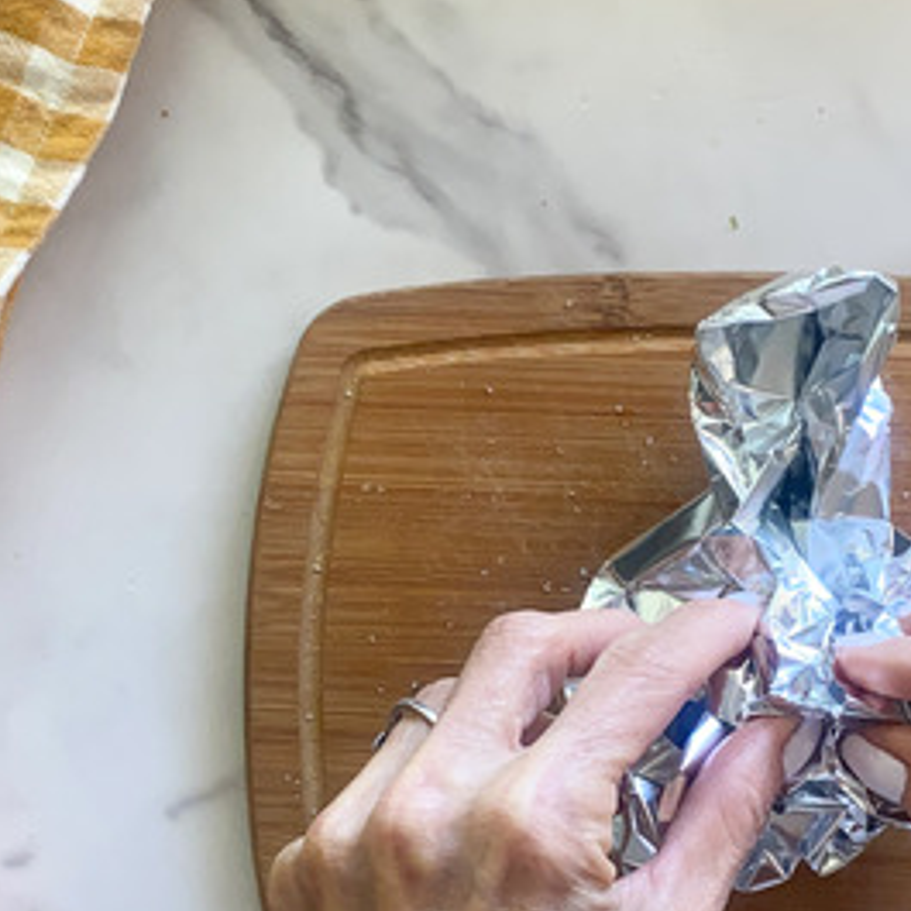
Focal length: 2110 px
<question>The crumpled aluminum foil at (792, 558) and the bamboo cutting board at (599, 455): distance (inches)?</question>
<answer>3 inches</answer>
